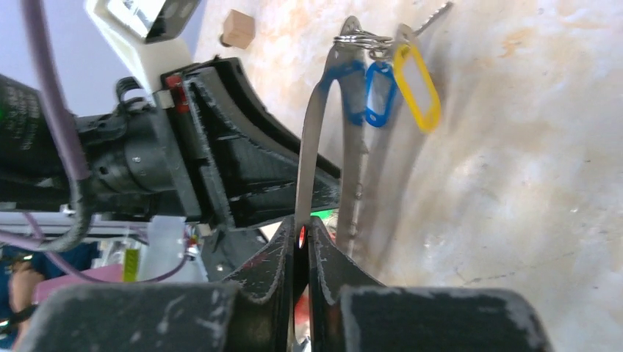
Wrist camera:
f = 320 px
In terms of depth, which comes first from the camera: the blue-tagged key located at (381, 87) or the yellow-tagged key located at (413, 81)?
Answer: the yellow-tagged key
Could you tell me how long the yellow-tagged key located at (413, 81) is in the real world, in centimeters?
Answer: 5.0 centimeters
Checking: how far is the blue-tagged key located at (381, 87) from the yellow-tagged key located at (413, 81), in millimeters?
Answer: 39 millimeters
